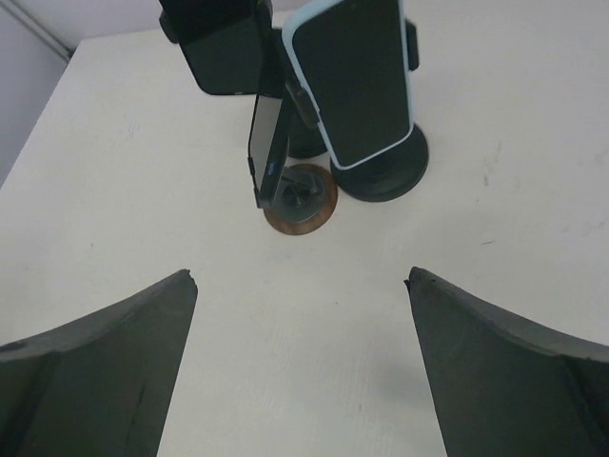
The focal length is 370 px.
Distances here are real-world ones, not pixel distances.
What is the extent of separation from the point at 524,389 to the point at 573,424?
1.1cm

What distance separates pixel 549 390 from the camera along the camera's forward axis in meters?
0.064

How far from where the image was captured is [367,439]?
1.081 ft

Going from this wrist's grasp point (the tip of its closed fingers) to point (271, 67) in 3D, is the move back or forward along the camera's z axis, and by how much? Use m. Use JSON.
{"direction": "forward", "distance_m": 0.152}

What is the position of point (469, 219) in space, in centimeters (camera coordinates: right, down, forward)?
(16.5, -1.4, 37.2)

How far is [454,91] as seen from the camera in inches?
17.00

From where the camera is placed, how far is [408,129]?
31.5 centimetres

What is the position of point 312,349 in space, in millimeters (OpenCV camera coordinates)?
(7, 118, 376)

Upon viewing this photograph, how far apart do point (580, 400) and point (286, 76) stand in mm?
240

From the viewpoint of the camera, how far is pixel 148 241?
1.657 ft

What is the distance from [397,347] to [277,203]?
21.0 centimetres

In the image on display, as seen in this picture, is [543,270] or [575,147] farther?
[575,147]

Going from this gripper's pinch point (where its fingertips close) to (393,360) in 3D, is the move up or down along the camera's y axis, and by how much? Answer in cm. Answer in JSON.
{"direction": "down", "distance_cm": 10.1}

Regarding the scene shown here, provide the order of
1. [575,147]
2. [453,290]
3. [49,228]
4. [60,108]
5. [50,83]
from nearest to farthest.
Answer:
[453,290]
[575,147]
[49,228]
[60,108]
[50,83]

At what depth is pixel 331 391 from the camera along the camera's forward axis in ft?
1.165

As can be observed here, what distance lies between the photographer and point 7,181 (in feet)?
2.230

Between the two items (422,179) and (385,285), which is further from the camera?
(422,179)

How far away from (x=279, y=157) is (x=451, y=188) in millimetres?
189

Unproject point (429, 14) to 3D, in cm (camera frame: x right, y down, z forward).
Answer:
(16.5, -29.0, 48.8)

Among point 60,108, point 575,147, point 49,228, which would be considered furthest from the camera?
point 60,108

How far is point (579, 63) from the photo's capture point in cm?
39.4

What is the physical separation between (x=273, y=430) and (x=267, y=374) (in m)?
0.052

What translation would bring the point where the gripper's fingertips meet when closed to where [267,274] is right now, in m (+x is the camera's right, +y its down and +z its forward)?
(-0.042, 0.029, 0.276)

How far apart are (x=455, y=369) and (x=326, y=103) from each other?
20.7cm

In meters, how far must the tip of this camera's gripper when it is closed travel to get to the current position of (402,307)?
0.240

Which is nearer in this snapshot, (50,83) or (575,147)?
(575,147)

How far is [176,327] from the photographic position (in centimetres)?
12.8
